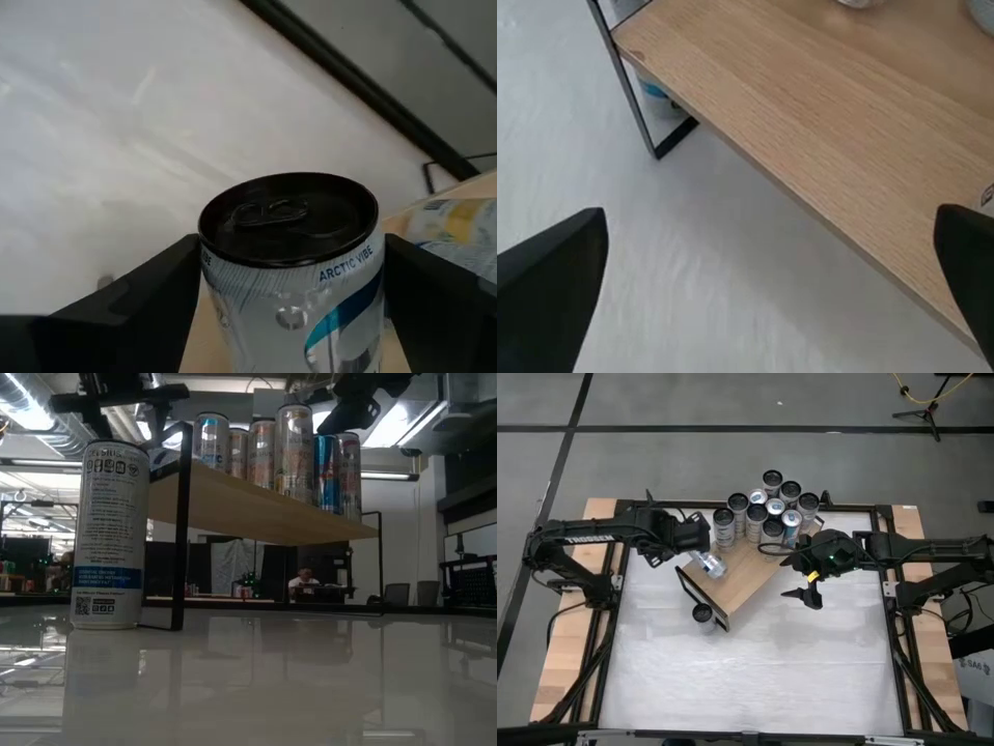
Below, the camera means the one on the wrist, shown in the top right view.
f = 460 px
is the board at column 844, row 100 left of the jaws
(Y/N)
N
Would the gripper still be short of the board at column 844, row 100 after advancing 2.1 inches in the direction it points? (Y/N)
Y
